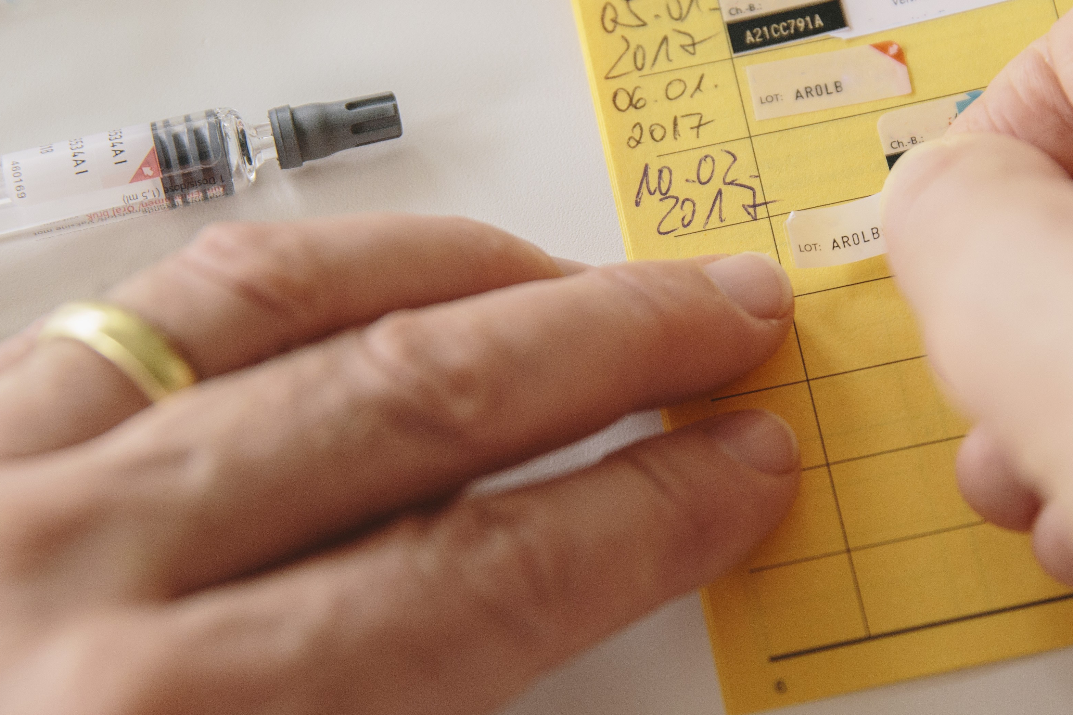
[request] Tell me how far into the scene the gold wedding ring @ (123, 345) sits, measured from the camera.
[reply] about 5.9 in
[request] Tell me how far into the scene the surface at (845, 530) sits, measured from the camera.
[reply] about 6.9 in
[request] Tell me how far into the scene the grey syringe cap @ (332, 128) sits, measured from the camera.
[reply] about 7.5 in
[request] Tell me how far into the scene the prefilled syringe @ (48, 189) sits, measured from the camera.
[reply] about 7.5 in
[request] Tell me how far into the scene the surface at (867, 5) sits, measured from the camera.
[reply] about 7.8 in
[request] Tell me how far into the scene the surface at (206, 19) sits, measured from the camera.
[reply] about 8.0 in
